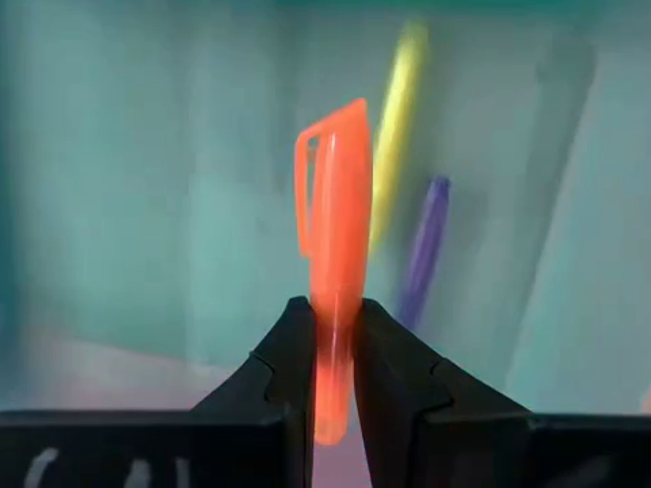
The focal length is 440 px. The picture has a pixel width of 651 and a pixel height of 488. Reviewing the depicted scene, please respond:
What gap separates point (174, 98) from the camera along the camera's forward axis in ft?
0.578

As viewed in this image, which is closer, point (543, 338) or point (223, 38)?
point (223, 38)

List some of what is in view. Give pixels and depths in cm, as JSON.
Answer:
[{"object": "orange marker", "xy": [334, 231], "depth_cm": 8.7}]

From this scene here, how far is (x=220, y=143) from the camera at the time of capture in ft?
0.589

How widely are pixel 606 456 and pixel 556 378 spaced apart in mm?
177

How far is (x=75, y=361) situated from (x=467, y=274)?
191 mm

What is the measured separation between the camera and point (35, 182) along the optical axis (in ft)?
0.629

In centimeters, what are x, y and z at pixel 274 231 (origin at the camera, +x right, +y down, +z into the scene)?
(-2.2, -0.5, 18.8)

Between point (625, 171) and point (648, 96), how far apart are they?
0.026 meters

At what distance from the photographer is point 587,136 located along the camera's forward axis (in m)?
0.163

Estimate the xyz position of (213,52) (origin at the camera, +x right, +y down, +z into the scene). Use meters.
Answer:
(-0.044, -0.075, 0.169)

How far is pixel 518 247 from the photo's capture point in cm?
17.9

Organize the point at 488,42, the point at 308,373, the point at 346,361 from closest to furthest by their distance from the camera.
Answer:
the point at 308,373 → the point at 346,361 → the point at 488,42

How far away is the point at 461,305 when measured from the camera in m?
0.189

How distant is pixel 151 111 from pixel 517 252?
16.0cm

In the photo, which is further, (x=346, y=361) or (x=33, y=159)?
(x=33, y=159)

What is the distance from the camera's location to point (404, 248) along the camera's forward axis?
0.183m

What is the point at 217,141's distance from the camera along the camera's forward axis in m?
0.180
